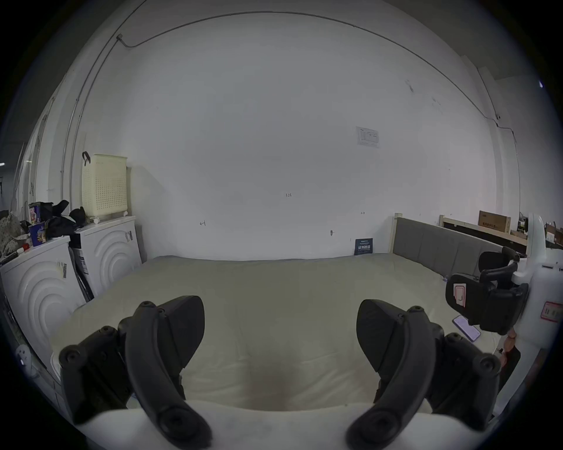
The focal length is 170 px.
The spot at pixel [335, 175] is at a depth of 1176 mm.
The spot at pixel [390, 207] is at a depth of 1252 mm.
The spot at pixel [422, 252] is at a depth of 877 mm.
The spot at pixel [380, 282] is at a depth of 785 mm.
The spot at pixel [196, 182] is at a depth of 1108 mm.
